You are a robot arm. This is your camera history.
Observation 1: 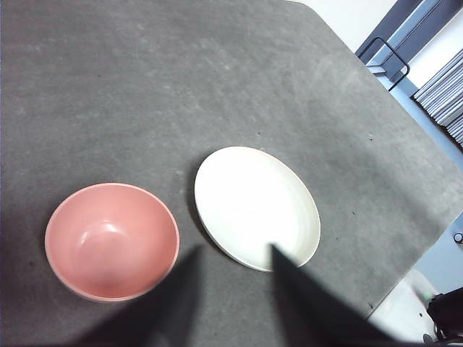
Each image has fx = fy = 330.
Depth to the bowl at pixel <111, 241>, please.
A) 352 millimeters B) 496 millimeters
A
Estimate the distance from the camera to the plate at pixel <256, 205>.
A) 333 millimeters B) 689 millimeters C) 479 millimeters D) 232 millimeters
C
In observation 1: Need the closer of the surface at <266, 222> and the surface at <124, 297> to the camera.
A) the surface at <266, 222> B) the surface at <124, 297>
B
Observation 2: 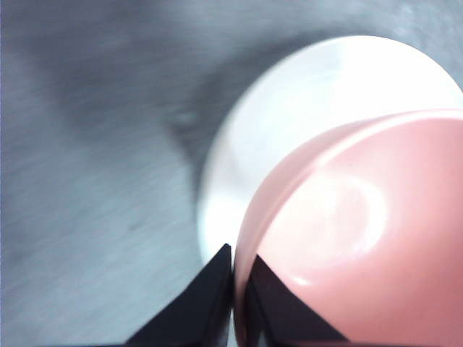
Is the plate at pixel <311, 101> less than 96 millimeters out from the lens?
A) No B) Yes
A
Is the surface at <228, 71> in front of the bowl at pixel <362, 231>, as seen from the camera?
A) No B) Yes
A
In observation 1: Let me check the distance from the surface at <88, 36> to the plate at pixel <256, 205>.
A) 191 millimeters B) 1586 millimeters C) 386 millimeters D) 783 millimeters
C
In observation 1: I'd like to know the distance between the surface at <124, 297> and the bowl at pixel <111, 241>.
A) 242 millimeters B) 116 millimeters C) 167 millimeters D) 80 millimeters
D
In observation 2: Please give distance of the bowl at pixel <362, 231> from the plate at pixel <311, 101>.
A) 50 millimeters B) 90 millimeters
B
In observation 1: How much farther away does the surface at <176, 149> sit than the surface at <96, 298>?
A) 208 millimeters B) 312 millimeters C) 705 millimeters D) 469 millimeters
A
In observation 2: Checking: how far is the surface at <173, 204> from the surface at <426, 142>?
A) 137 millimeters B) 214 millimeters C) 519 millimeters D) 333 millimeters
A
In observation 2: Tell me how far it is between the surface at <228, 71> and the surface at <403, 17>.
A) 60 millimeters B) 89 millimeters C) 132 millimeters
C
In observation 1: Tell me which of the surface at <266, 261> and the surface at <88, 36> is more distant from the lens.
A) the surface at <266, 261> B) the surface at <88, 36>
B
